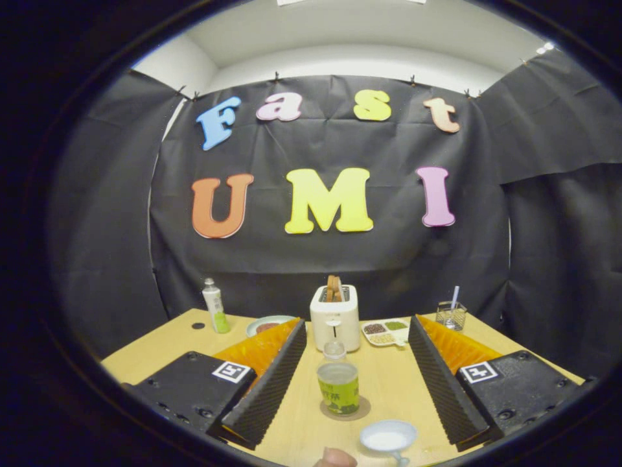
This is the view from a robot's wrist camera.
Input: Depth comparison between the wooden counter at column 388, row 382 and the spot at column 260, row 214: which is farther?
Output: spot at column 260, row 214
Input: Depth to the spot at column 249, row 172, please. Report lengths in millimeters. No need to be exact.
Output: 828
Input: Range to the spot at column 400, row 364? Report lengths in millimeters. No need to be exact.
Output: 368
Input: Is the separation between the spot at column 273, row 132 and the camera under 2000 mm? Write 1 for yes and 0 for no.
Output: 1
Input: depth from camera for the spot at column 260, row 242
Report lengths in millimeters. No need to be exact.
Output: 793
Input: What distance is there between the wooden counter at column 388, row 382 and the spot at column 273, row 132? Report lengths in millimeters. No need to be exact.
Output: 1076
Input: What's the range from the camera to the spot at column 422, row 92? Report lengths in millimeters. No need to be exact.
Output: 770
